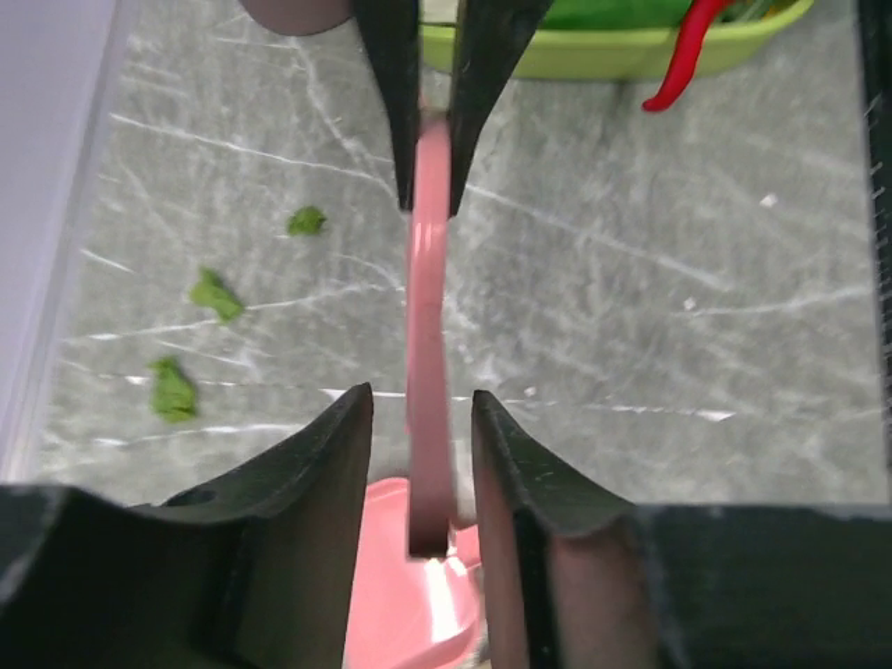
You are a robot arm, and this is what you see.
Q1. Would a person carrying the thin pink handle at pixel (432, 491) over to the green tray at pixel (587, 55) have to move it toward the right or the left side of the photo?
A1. right

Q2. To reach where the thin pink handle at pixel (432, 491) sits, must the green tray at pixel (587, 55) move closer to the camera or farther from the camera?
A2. closer

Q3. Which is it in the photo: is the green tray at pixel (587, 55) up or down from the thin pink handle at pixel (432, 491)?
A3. up

